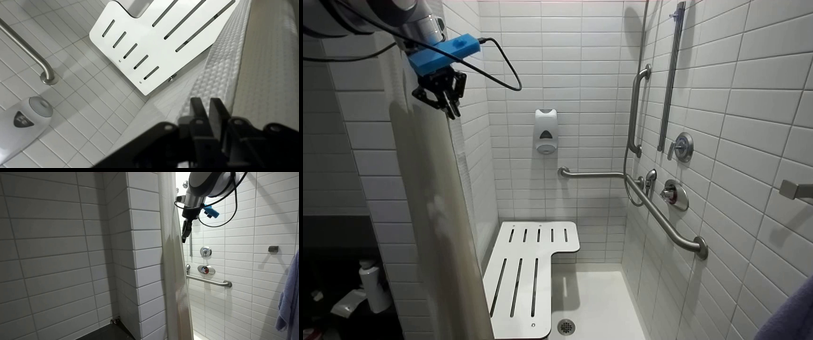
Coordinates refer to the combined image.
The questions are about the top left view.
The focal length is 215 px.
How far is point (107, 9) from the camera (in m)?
1.17
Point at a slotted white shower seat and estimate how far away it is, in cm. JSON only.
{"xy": [152, 45], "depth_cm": 118.5}
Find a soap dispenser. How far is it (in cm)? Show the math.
Pixel: (5, 135)
Opposite edges: (2, 112), (27, 146)
Size in pixels = √((27 − 2)² + (146 − 112)²) = 42 px
Actual size ≈ 15.4 cm
Depth = focal length × actual size / size in pixels = 215 × 15.4 / 42 = 78.8 cm
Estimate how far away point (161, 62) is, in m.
1.22
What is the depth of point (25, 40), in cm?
108.9
